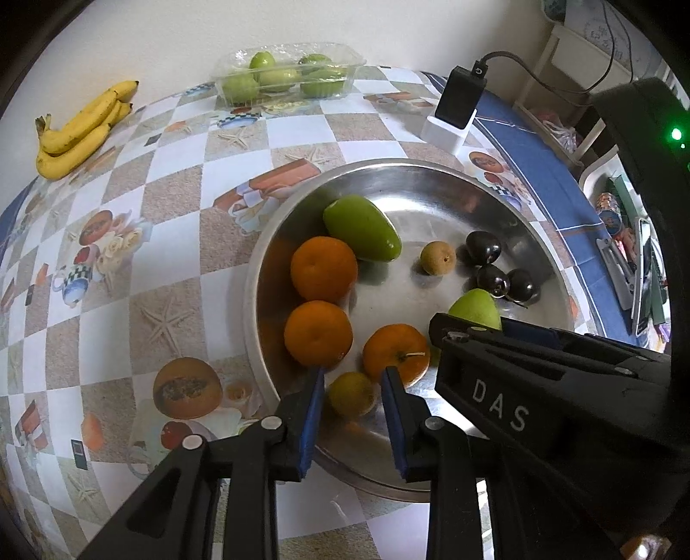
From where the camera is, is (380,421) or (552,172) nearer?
(380,421)

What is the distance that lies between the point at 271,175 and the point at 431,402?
216 millimetres

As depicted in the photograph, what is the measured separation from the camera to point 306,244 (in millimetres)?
150

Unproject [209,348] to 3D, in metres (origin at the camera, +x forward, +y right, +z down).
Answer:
(0.150, -0.089, 0.028)

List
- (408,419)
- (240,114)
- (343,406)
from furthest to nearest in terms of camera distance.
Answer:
(240,114), (343,406), (408,419)

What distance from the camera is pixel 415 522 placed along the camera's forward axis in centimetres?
12.4

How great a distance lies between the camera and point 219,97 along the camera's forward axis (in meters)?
0.254

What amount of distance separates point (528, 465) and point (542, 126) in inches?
25.77

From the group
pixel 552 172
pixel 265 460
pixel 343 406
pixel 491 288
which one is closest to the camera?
pixel 265 460

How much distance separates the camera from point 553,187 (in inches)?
10.80

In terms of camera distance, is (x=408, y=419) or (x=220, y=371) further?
(x=220, y=371)

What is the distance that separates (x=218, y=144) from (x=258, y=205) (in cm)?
10.7

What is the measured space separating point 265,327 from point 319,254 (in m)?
0.050

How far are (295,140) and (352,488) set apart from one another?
0.294m

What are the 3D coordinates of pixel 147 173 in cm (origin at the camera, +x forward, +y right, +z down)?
(19.0, -21.1, -13.5)

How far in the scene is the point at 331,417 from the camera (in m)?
0.136

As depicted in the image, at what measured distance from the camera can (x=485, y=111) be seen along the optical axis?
0.329 m

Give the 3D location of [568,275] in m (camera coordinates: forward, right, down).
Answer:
(0.214, 0.237, -0.031)

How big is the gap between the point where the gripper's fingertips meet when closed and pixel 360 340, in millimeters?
36

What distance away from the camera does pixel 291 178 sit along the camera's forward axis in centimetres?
20.4

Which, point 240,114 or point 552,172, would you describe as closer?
point 240,114

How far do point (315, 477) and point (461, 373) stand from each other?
115 millimetres

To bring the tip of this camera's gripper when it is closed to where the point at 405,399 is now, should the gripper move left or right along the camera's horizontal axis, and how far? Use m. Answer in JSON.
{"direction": "right", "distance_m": 0.021}

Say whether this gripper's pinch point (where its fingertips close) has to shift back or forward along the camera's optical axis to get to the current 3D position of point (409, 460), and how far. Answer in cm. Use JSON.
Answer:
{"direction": "back", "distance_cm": 6.3}

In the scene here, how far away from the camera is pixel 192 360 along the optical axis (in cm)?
14.6

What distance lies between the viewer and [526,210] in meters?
0.237

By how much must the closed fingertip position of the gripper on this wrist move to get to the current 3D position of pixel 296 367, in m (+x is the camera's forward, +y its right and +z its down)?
(0.010, -0.029, 0.000)
